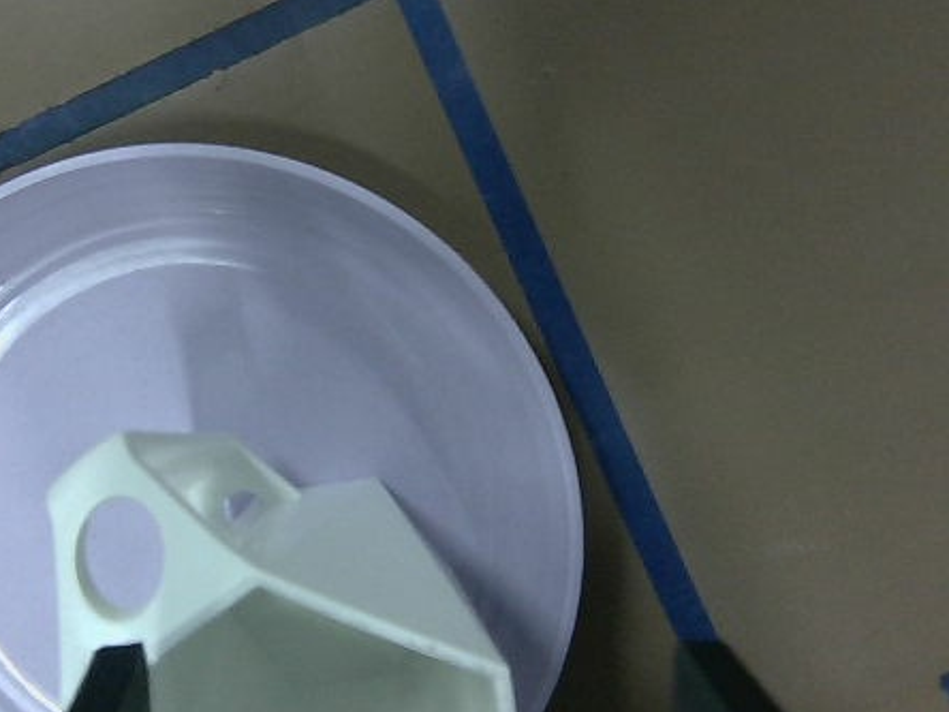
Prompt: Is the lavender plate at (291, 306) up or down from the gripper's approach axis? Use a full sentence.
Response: In the gripper's frame, pointing straight at the lavender plate at (291, 306) requires the gripper to move up.

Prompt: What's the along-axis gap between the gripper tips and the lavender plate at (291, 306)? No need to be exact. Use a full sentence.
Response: The gripper's remaining advance to be level with the lavender plate at (291, 306) is 11 cm.

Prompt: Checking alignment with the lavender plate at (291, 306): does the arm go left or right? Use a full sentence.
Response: With the gripper as reference, the lavender plate at (291, 306) sits to the left.

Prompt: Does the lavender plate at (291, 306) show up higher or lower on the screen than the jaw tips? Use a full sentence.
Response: The lavender plate at (291, 306) is higher in the photo.

